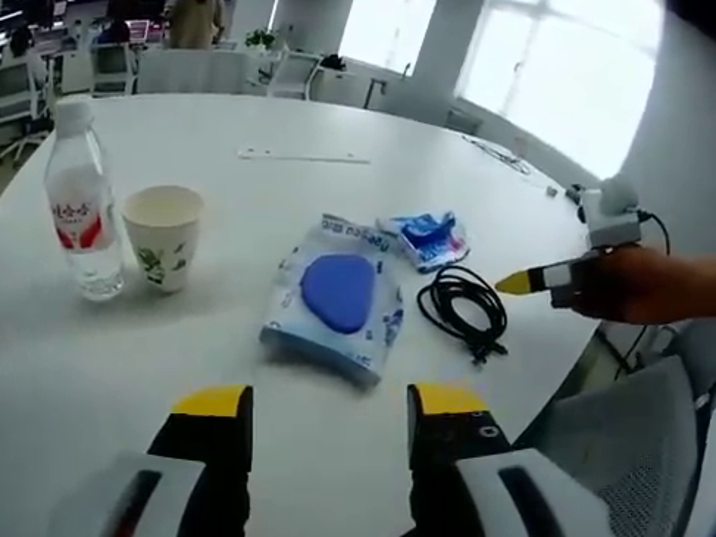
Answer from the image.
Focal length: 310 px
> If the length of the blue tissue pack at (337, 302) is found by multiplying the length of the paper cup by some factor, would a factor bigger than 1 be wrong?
No
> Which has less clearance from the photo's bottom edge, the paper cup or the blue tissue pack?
The blue tissue pack
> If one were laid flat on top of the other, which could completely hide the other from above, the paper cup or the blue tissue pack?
The blue tissue pack
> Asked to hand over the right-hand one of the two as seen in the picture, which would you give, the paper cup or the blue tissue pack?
The blue tissue pack
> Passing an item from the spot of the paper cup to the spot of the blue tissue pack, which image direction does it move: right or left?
Right
